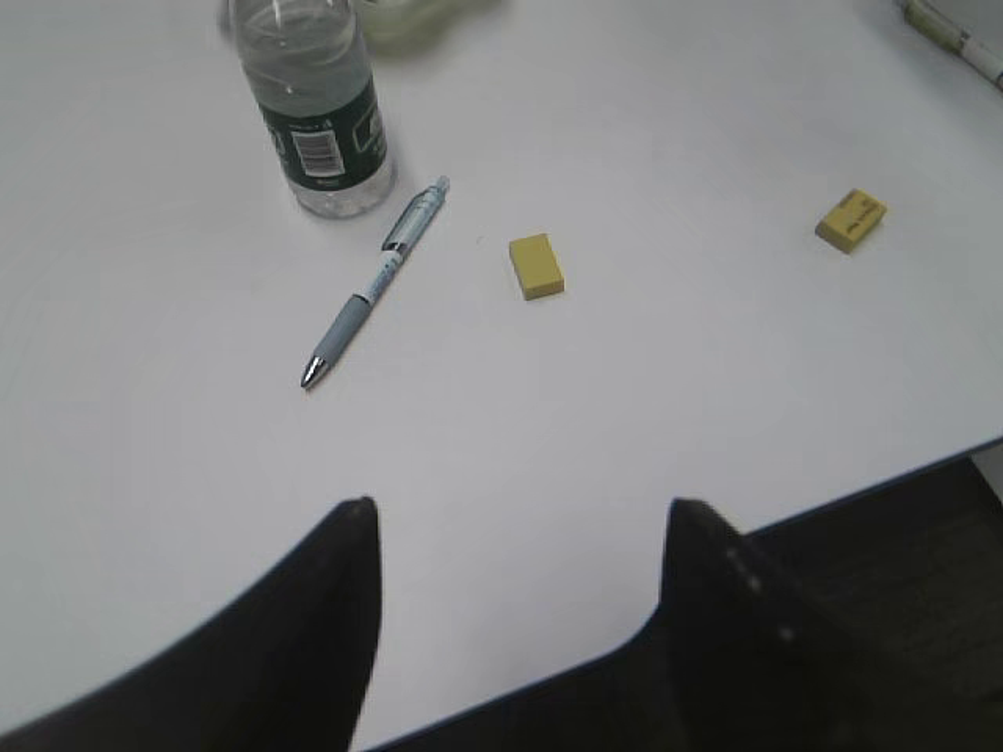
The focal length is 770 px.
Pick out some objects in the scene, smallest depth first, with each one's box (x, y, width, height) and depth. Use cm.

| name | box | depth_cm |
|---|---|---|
| clear plastic bottle | [230, 0, 165, 218] | 35.3 |
| yellow block | [509, 233, 55, 68] | 39.9 |
| yellow block | [815, 190, 72, 64] | 41.1 |
| gray pen | [301, 177, 149, 213] | 43.4 |
| green and white marker | [898, 0, 105, 91] | 46.9 |

